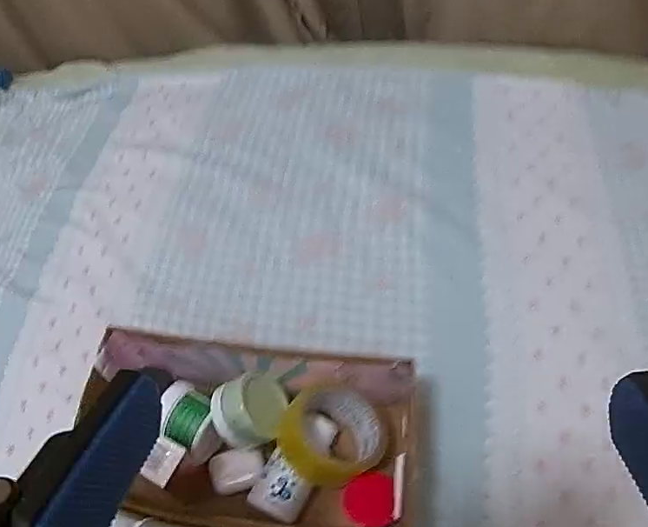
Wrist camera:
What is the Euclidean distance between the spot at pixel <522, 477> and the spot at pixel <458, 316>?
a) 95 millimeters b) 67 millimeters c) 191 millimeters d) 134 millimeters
c
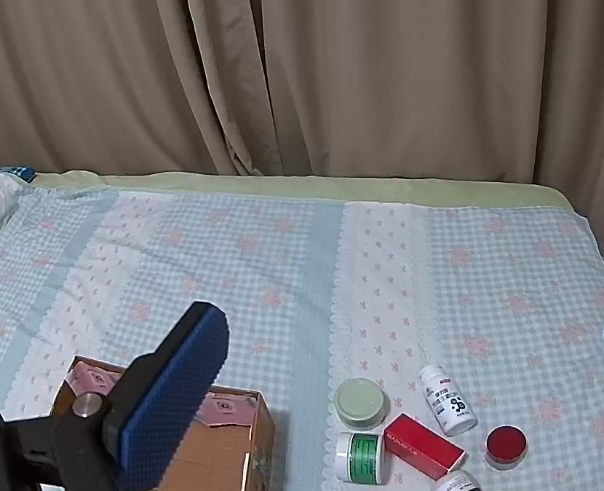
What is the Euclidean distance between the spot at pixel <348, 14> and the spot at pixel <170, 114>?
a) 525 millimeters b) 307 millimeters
a
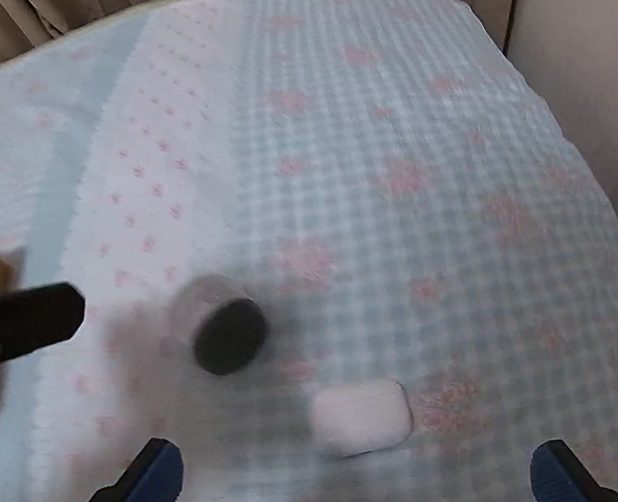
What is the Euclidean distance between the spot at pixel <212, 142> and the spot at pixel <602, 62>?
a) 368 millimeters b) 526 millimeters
b
